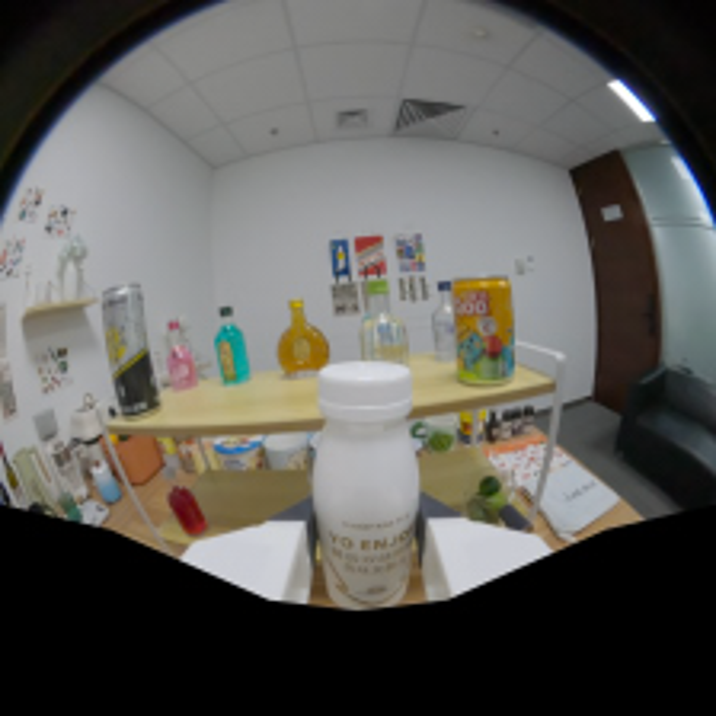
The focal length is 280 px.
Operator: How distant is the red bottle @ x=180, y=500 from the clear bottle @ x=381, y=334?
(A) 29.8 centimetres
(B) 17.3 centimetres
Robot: (A)
